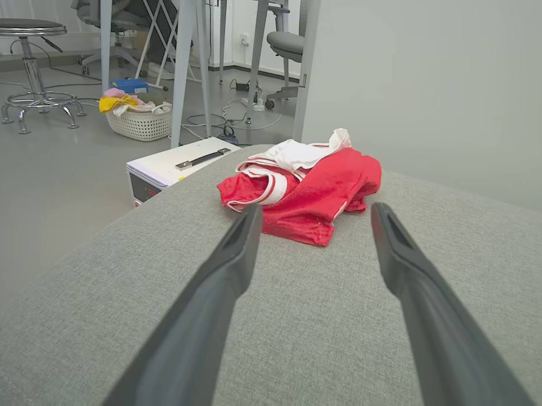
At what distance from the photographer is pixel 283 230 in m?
0.303

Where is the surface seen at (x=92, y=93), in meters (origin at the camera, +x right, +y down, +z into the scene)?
(-1.238, -0.765, 2.016)

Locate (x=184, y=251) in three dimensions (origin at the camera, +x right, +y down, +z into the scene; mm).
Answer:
(-87, 49, 295)

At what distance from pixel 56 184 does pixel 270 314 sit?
1.146m

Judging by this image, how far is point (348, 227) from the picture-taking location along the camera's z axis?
32.6 centimetres

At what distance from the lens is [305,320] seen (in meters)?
0.233

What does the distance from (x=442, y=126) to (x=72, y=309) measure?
74.0cm

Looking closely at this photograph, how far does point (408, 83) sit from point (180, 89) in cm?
84.0

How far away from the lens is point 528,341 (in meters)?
0.210

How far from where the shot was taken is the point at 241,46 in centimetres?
294.7

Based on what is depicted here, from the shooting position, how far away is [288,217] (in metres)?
0.302

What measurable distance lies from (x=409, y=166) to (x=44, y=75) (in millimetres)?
2814

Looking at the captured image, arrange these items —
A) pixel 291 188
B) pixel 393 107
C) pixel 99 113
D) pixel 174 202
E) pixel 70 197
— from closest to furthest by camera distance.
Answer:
pixel 291 188
pixel 174 202
pixel 393 107
pixel 70 197
pixel 99 113

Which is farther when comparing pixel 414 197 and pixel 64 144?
pixel 64 144

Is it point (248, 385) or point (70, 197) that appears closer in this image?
point (248, 385)

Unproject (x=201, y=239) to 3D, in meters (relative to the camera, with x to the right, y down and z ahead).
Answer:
(-0.074, 0.039, 0.310)

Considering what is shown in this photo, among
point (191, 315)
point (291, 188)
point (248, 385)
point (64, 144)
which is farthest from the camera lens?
point (64, 144)

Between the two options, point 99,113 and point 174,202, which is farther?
point 99,113

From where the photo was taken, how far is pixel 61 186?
41.42 inches

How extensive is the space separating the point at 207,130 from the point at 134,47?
1586 mm

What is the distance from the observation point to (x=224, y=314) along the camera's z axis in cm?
7.4

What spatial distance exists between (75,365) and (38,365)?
31 millimetres

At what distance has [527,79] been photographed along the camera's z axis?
493mm
